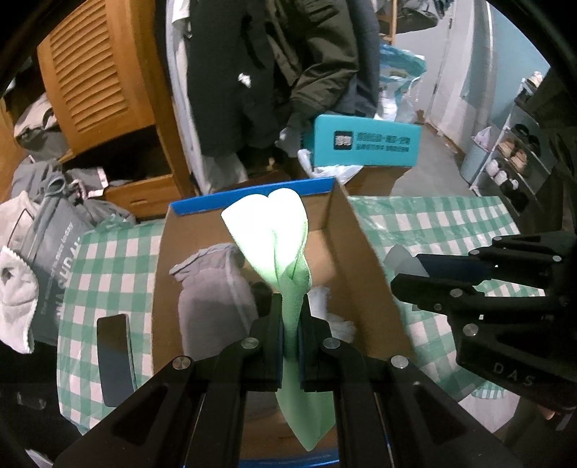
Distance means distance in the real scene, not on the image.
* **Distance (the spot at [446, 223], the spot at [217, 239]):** 46.2 cm.
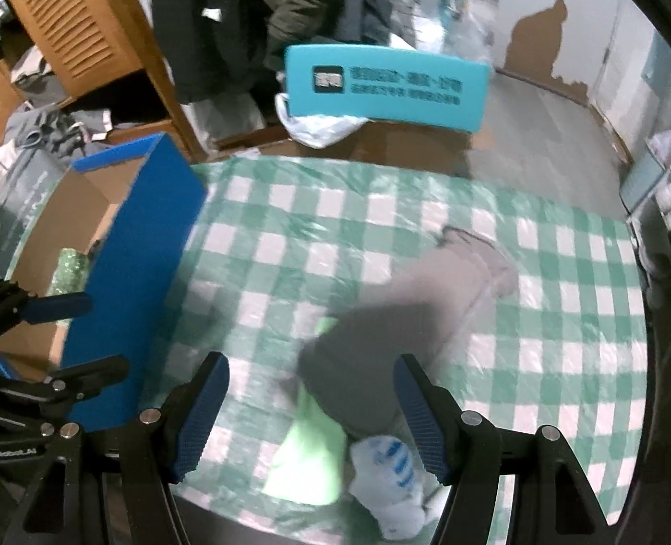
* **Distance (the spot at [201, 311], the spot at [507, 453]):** 28.3 cm.
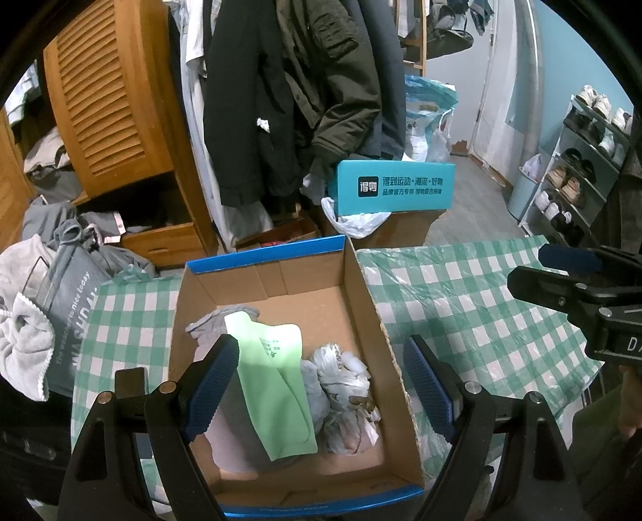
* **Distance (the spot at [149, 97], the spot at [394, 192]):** 67.6 cm.
